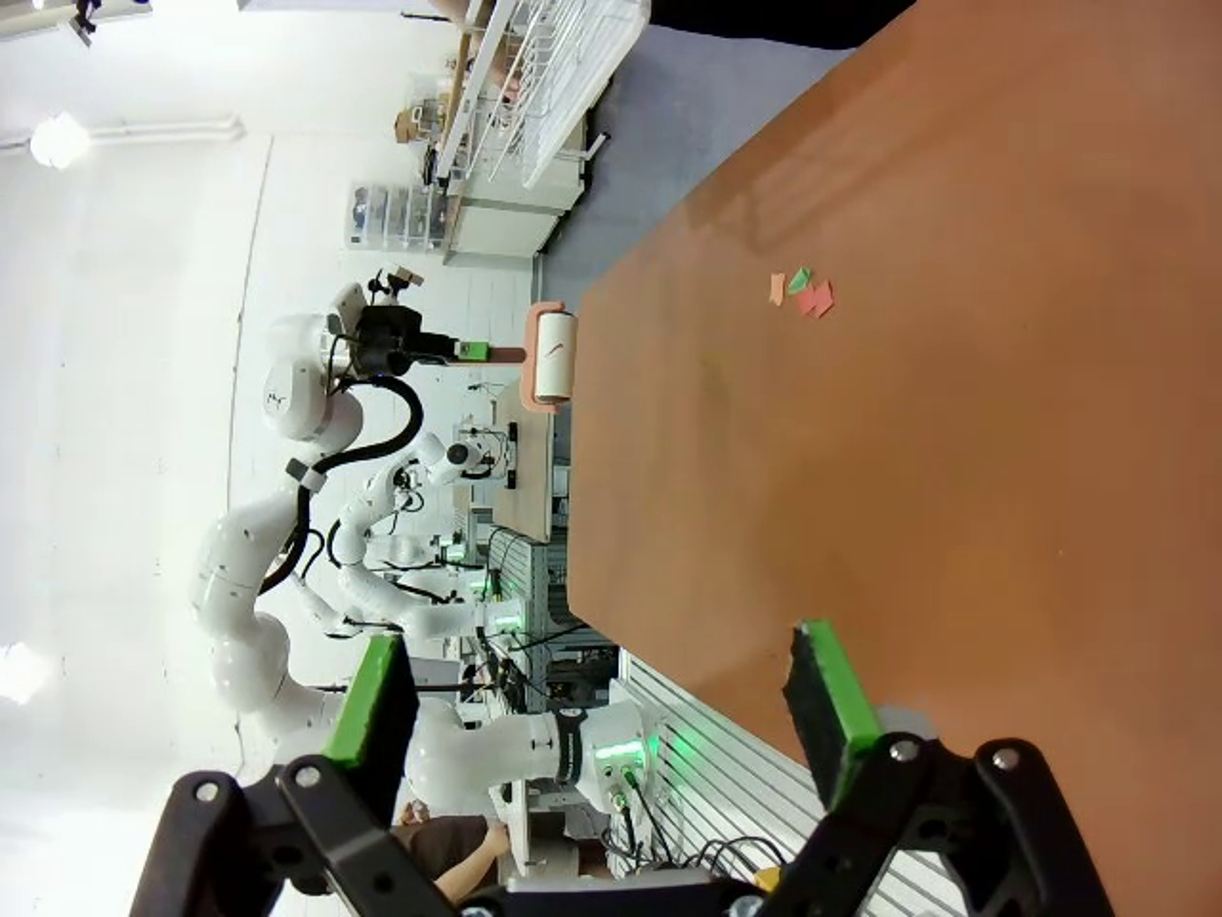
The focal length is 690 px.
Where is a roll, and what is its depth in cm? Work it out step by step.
Location: (558, 325)
Edges: (552, 404), (558, 312)
Apparent size = sqrt((558 - 552)**2 + (404 - 312)**2) = 92 px
Physical size ~ 11.2 cm
Distance = focal length * physical size / apparent size = 690 * 11.2 / 92 = 84.0 cm
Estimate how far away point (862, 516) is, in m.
0.514
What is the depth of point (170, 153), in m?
3.162
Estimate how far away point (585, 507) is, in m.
1.315
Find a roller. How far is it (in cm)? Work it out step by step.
Location: (548, 362)
Edges: (543, 412), (554, 302)
Apparent size = sqrt((554 - 543)**2 + (412 - 302)**2) = 111 px
Physical size ~ 13.6 cm
Distance = focal length * physical size / apparent size = 690 * 13.6 / 111 = 84.5 cm
